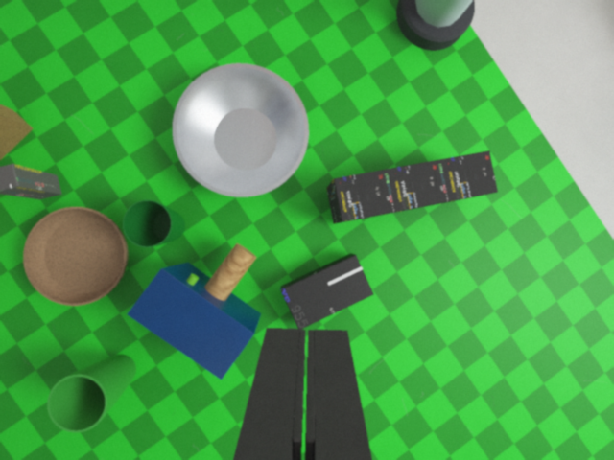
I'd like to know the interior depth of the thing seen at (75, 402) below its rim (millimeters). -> 64 millimetres
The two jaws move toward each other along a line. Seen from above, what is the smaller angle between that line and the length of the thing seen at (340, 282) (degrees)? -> 26°
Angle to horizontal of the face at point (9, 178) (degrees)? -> 0°
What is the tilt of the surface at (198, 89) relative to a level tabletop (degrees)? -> 52°
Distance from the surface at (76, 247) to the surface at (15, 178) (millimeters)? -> 89 millimetres
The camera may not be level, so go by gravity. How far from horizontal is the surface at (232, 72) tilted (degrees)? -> 53°
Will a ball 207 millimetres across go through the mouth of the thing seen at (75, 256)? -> no
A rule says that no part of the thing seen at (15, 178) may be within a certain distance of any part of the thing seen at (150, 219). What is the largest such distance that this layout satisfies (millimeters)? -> 101 millimetres
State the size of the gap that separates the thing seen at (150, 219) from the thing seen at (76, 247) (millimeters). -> 24 millimetres
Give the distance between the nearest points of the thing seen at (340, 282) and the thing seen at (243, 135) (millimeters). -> 101 millimetres
